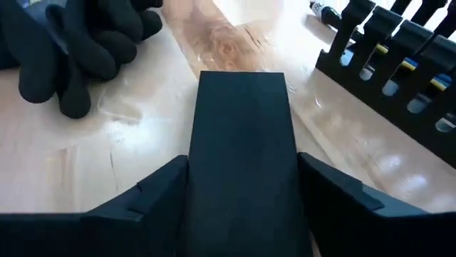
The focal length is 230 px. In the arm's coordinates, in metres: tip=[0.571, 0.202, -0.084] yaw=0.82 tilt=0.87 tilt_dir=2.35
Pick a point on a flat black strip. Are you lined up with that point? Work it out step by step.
Flat black strip: pixel (242, 157)
Spot straight below the gripper: (250, 168)
Error right in the image: about -0.005 m
Error up in the image: about 0.001 m
Image right, in the arm's axes = (cos(yaw), sin(yaw)) = (cos(0.82), sin(0.82)) = (0.682, 0.731)
Image up, in the arm's axes = (-sin(yaw), cos(yaw)) = (-0.731, 0.682)
Move = error right * image right + error up * image up = -0.005 * (0.682, 0.731) + 0.001 * (-0.731, 0.682) = (-0.004, -0.003) m
New position = tip + move = (0.571, 0.202) + (-0.004, -0.003) = (0.567, 0.199) m
Distance to move = sqrt((-0.004)^2 + (-0.003)^2) = 0.005 m
Lined up (within 0.02 m)? 0.005 < 0.02, so yes
